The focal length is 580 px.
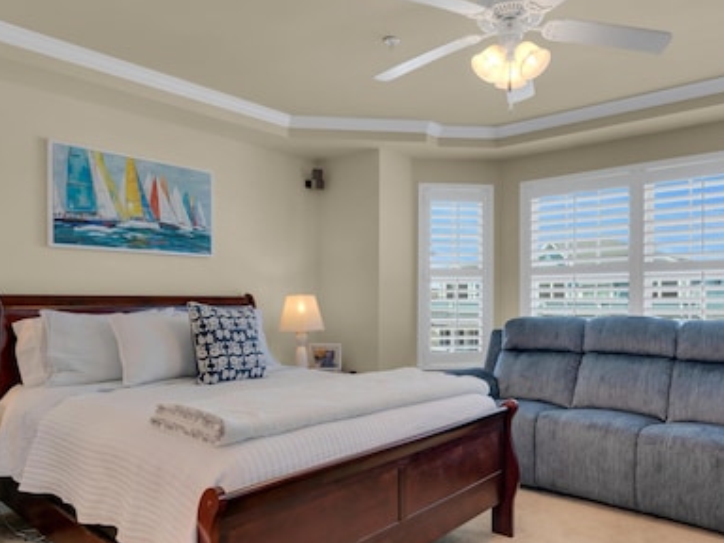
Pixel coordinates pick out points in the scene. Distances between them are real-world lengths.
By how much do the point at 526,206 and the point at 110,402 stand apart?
11.9ft

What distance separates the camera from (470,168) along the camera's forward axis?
16.9ft

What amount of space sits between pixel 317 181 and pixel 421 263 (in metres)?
1.15

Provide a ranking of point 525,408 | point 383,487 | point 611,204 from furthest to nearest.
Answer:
point 611,204 > point 525,408 > point 383,487

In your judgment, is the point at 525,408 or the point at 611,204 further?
the point at 611,204

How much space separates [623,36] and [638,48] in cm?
10

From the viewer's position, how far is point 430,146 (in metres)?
4.76

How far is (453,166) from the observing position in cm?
515

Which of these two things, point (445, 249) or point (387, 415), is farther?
point (445, 249)

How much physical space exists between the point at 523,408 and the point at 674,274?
5.15ft

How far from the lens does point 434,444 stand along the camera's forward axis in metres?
2.53

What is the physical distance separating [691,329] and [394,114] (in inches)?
102

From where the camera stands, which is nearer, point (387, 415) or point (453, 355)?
point (387, 415)

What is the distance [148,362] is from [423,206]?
2.68 m

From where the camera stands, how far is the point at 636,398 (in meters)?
3.56

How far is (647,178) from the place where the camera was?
4.29 meters

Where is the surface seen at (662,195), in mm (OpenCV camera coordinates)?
(2270, -572, 4220)

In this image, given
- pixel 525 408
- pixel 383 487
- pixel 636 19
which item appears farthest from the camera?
pixel 525 408

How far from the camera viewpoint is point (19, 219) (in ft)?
11.9

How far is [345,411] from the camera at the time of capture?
2288mm

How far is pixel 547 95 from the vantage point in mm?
3987

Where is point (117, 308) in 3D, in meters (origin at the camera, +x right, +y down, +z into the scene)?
(-1.53, 0.24, 3.87)

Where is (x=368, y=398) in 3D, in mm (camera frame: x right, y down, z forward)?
(36, 539, 2445)
